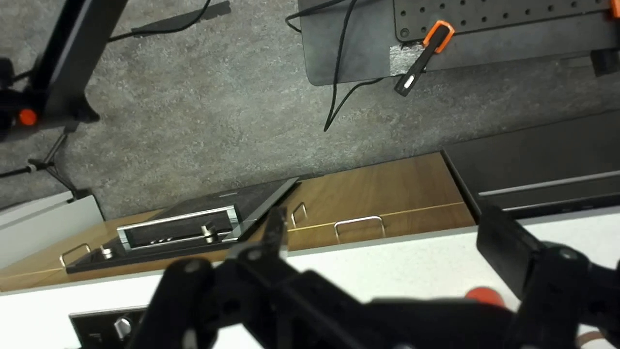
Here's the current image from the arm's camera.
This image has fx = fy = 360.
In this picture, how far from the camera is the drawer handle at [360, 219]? 788 millimetres.
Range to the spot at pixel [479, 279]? 626 millimetres.
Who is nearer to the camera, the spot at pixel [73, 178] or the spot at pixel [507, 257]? The spot at pixel [507, 257].
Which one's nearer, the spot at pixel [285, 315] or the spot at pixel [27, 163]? The spot at pixel [285, 315].
